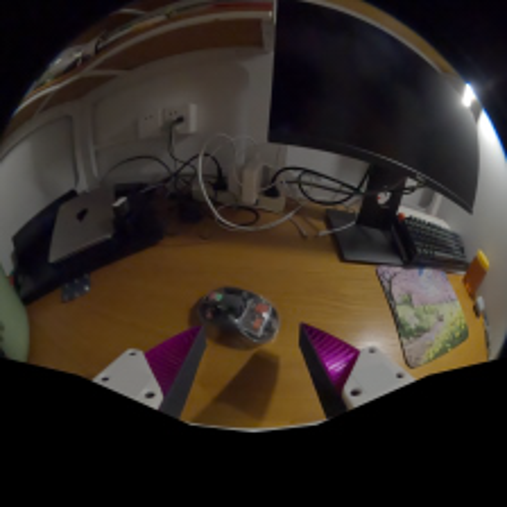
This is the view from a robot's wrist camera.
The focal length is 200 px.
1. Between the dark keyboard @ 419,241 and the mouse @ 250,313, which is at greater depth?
Ranking the dark keyboard @ 419,241 and the mouse @ 250,313 by depth, the farther comes out as the dark keyboard.
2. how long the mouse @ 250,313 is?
Taking its longest dimension, the mouse @ 250,313 measures about 3.7 inches.
